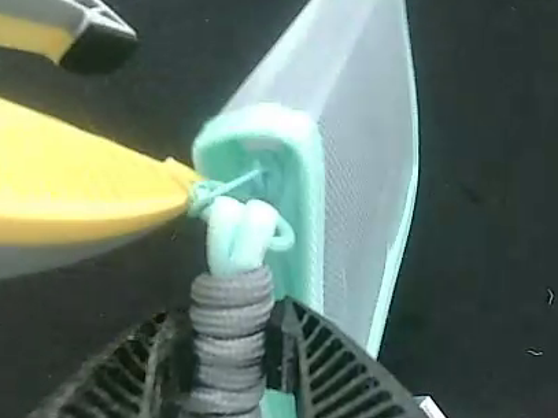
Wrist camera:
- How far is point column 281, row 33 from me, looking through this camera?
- about 14.6 inches
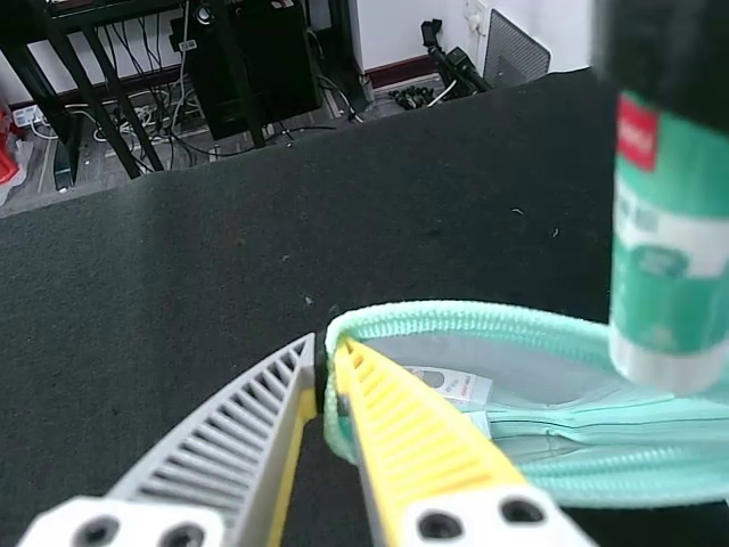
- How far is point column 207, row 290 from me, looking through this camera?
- about 12.9 inches
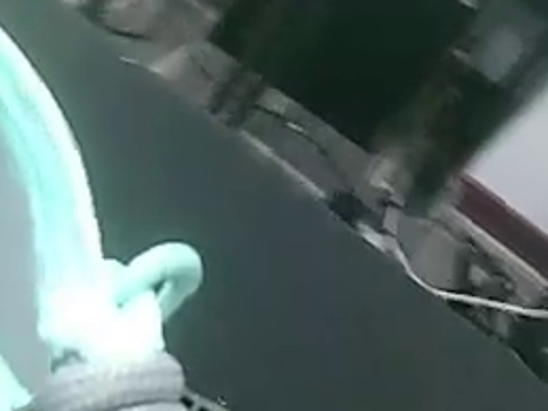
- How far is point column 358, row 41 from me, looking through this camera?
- about 71.5 inches
